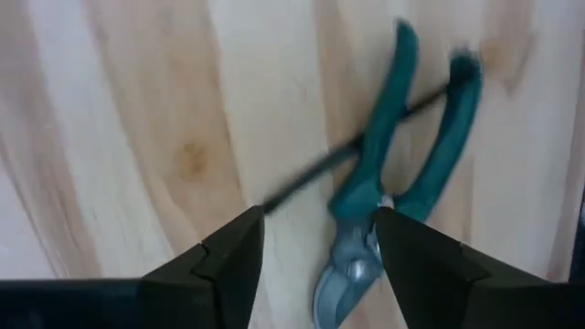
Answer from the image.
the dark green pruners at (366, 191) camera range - 153 millimetres
